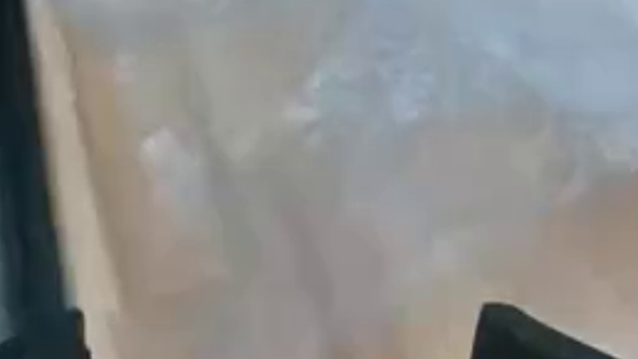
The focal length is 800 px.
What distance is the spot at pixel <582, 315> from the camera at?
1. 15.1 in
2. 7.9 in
2
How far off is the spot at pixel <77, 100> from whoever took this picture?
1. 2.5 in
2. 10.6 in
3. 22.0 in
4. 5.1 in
2
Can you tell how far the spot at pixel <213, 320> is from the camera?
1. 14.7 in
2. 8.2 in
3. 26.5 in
2
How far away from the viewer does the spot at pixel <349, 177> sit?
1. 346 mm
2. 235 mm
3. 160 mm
2
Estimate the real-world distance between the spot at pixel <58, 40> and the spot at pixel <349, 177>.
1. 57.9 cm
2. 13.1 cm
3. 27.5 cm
2
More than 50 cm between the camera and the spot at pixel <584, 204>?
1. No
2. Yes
1
